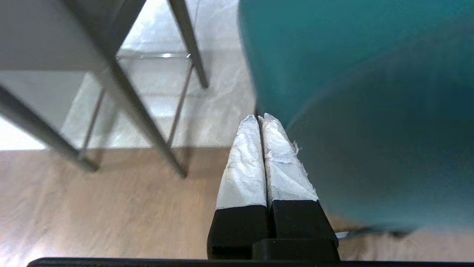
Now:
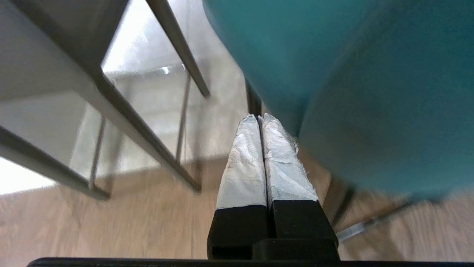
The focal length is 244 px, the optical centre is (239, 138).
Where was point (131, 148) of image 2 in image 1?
[125, 125]
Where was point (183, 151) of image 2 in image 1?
[175, 137]
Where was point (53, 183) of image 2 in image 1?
[44, 147]
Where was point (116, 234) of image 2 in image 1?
[99, 205]
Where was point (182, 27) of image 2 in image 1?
[191, 15]
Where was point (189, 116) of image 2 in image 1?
[185, 104]
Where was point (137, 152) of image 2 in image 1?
[130, 130]
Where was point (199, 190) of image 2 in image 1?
[185, 176]
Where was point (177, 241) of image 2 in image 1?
[158, 220]
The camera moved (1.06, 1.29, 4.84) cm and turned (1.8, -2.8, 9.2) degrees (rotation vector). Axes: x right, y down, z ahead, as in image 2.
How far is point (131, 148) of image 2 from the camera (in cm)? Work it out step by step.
Same point in image 1: (125, 125)
Lens distortion: small
Corrected for the turn = (125, 125) rotated by (-1.8, 2.8, -9.2) degrees = (139, 150)
Parallax in x = 139 - 131 = 8 px, too small to triangulate
Depth ≈ 100.0 cm
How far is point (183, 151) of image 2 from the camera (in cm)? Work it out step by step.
Same point in image 1: (175, 137)
Lens distortion: small
Corrected for the turn = (175, 137) rotated by (-1.8, 2.8, -9.2) degrees = (189, 154)
Parallax in x = 189 - 183 = 6 px, too small to triangulate
Depth ≈ 95.1 cm
